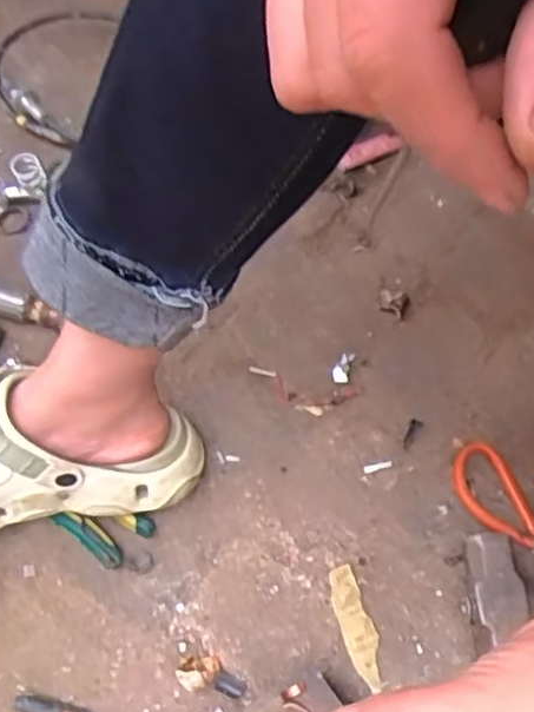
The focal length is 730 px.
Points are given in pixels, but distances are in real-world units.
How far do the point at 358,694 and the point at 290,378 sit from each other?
27.3 centimetres

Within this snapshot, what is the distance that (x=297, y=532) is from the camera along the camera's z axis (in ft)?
1.929

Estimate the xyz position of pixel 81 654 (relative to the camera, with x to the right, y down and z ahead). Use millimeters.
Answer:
(-137, 224, 544)

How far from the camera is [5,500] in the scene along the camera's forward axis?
0.530 m

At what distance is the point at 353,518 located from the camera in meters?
0.594

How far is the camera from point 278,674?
534mm

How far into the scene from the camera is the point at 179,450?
563 millimetres

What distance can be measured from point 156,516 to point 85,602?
3.25 inches

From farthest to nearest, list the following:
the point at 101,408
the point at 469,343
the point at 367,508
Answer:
1. the point at 469,343
2. the point at 367,508
3. the point at 101,408

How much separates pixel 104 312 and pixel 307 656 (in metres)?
0.299

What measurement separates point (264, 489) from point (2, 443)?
20.7 centimetres

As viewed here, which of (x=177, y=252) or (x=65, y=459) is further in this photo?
(x=65, y=459)

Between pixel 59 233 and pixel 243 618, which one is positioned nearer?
pixel 59 233

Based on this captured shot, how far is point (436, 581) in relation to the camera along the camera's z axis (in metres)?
0.565

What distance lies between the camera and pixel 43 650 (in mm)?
545

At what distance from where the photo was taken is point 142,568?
570 mm

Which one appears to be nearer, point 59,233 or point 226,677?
point 59,233

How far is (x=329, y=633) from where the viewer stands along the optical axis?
54.7cm

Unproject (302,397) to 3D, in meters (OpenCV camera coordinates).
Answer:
(0.033, 0.039, 0.648)

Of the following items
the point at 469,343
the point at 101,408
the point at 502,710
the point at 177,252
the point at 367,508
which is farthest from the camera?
the point at 469,343

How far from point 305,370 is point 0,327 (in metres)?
0.268

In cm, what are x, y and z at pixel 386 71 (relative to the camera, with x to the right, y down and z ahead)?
(2.3, -5.3, 14.1)

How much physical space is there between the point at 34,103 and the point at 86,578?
454 mm
